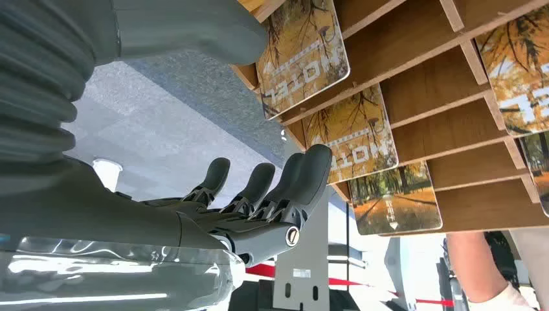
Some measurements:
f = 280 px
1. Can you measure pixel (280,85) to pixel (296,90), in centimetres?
1.2
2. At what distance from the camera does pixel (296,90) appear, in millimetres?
140
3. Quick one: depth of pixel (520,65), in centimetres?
11.8
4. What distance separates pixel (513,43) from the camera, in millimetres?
120
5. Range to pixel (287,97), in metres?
0.144
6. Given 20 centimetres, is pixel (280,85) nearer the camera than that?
Yes
